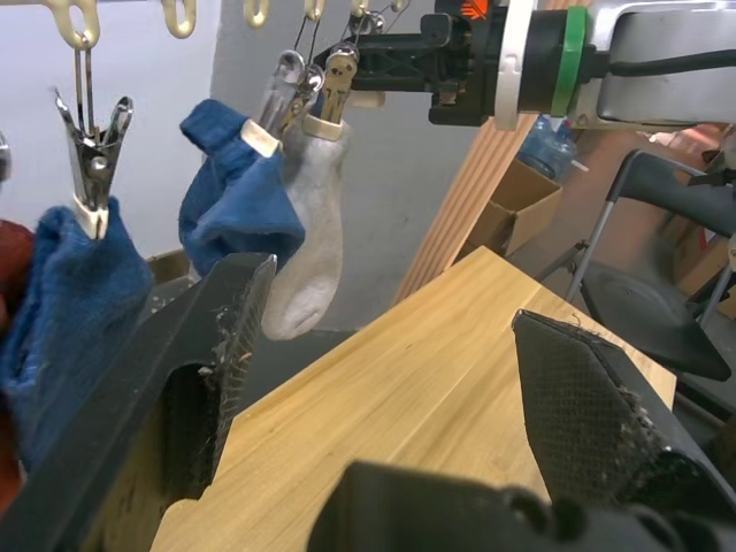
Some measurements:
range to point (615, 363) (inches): 2.9
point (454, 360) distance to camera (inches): 19.0
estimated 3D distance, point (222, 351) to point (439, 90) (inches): 7.6
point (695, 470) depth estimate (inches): 2.3
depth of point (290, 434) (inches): 14.8
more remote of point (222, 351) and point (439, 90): point (439, 90)
